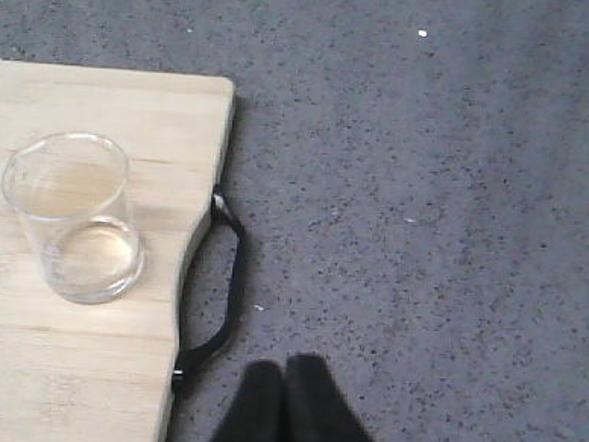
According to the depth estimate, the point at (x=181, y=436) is 306 mm from the camera.
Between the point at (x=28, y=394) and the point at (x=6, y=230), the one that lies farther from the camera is the point at (x=6, y=230).
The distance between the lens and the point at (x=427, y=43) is 481 mm.
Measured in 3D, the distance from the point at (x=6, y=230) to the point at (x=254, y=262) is 118 mm.
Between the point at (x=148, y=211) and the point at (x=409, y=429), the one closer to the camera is the point at (x=409, y=429).
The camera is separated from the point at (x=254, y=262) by 365 mm.
